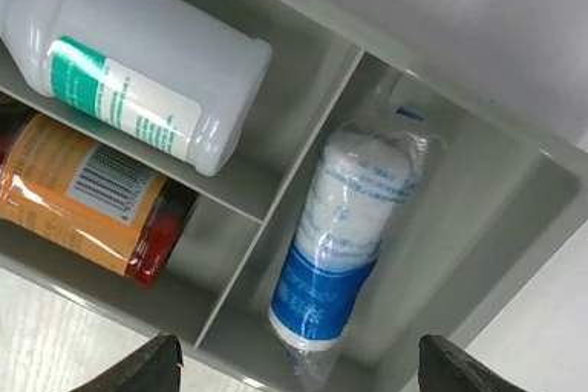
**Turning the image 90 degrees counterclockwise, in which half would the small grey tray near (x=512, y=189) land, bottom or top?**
top

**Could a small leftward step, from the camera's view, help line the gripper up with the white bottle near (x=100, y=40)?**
yes

